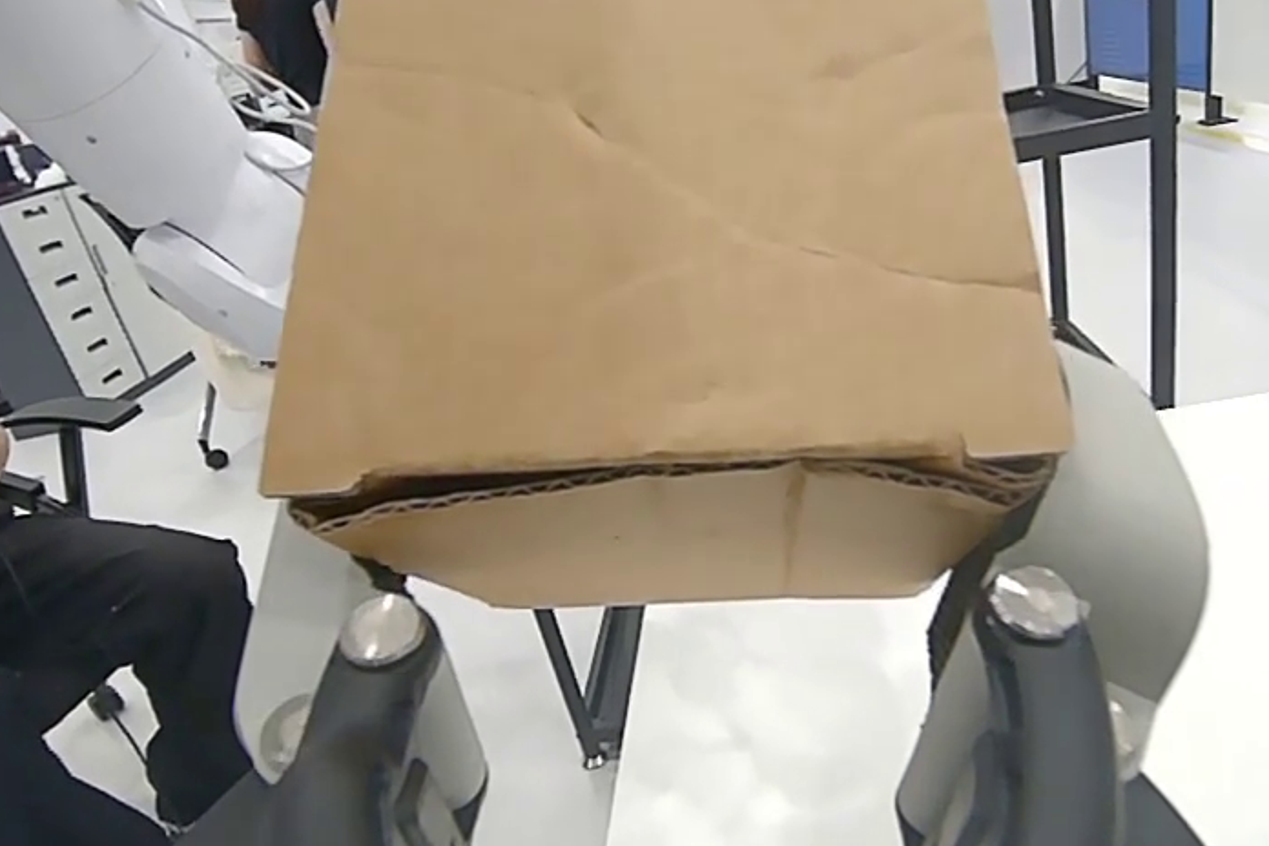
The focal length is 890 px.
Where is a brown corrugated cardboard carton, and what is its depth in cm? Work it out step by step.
Pixel: (659, 197)
Opposite edges: (295, 263), (1031, 231)
Apparent span = sqrt((1031 - 295)^2 + (263 - 231)^2) = 737 px
Actual span: about 7.7 cm
Depth = focal length * actual span / apparent span = 890 * 7.7 / 737 = 9.3 cm
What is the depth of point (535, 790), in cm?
120.1
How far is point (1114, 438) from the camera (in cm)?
8.9
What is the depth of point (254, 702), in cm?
8.7
